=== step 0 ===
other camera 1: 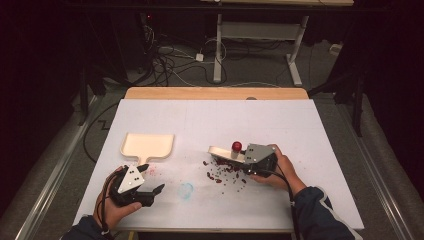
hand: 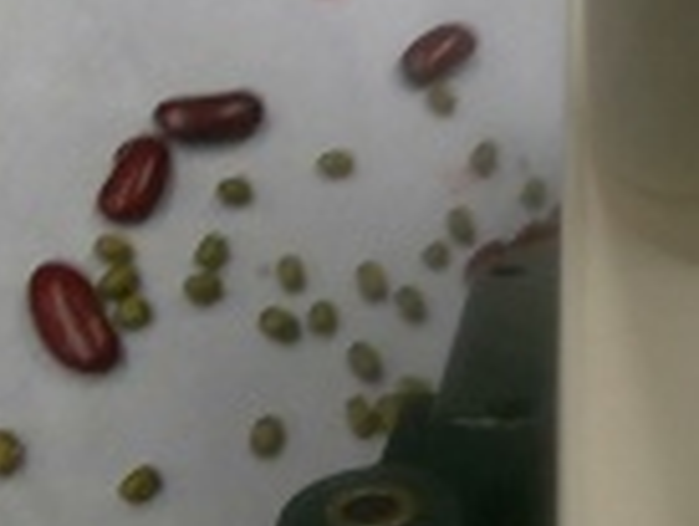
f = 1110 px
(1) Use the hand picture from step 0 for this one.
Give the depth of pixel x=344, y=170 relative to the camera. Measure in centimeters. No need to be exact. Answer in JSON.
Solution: {"answer_cm": 18}
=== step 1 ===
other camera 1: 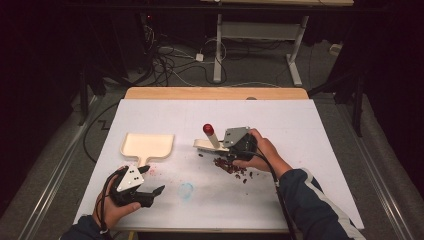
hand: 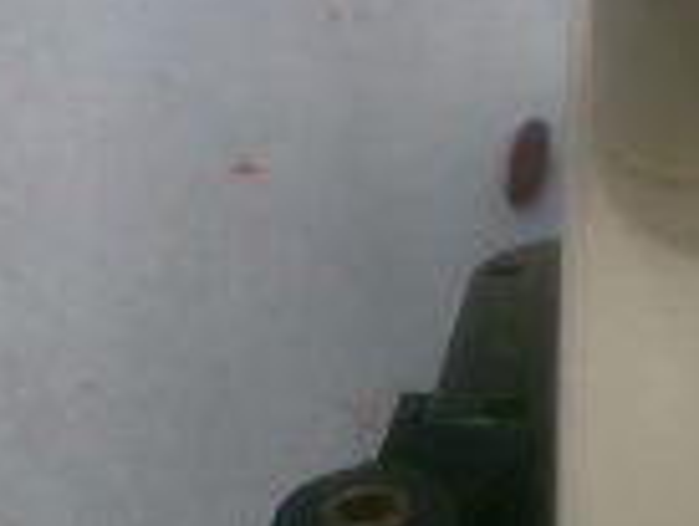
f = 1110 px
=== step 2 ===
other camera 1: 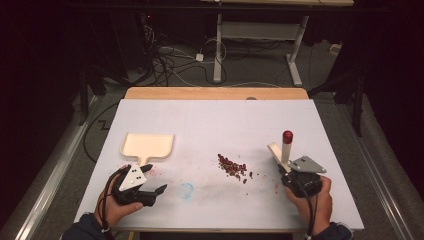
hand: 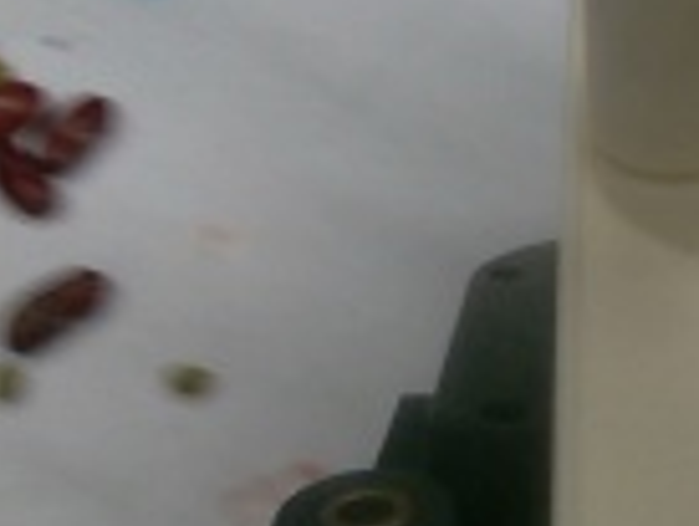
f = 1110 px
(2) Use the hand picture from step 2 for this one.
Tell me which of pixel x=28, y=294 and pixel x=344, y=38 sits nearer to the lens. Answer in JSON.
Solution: {"answer": "pixel x=28, y=294"}
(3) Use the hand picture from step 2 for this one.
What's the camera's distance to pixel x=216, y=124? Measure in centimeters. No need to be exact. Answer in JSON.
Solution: {"answer_cm": 20}
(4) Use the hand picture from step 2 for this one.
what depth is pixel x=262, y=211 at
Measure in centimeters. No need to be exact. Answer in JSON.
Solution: {"answer_cm": 19}
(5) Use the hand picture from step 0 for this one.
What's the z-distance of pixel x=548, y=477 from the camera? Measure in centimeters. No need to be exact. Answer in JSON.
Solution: {"answer_cm": 8}
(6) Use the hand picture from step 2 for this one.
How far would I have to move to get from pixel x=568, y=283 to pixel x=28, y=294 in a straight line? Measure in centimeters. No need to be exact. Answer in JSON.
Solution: {"answer_cm": 11}
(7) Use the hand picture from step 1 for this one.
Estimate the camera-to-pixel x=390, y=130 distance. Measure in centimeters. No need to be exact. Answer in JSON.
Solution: {"answer_cm": 19}
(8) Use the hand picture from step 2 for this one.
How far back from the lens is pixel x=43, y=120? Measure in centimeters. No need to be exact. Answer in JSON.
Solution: {"answer_cm": 20}
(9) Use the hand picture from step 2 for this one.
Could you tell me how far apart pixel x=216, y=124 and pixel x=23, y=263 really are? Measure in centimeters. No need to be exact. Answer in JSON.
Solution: {"answer_cm": 4}
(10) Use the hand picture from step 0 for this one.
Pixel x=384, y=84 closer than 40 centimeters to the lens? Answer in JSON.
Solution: {"answer": true}
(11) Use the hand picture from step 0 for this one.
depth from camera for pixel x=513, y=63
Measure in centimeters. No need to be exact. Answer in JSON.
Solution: {"answer_cm": 20}
